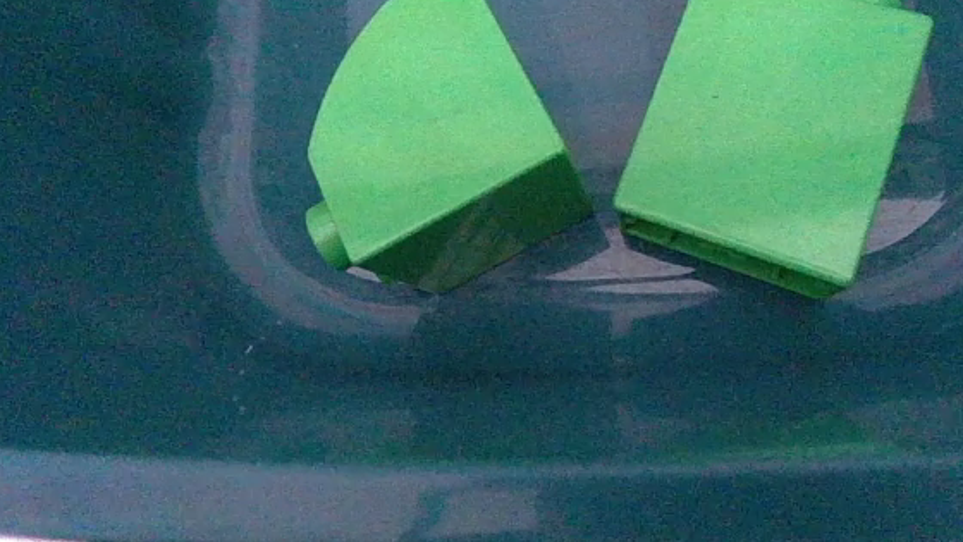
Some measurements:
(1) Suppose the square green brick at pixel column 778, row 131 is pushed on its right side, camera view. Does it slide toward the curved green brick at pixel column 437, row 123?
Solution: yes
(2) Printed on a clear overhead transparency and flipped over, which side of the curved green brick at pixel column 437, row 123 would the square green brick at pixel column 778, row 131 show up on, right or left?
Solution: left
